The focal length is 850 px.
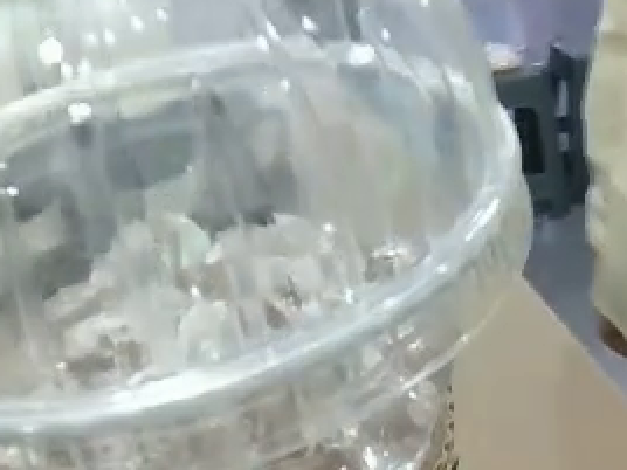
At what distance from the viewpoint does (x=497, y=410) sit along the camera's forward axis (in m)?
0.414

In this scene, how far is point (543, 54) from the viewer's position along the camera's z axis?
7.393 ft

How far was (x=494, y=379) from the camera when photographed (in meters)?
0.435

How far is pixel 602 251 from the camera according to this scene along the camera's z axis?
534 mm

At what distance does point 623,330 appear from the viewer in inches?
20.59

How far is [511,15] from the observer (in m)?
3.798

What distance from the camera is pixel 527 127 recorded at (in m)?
2.200
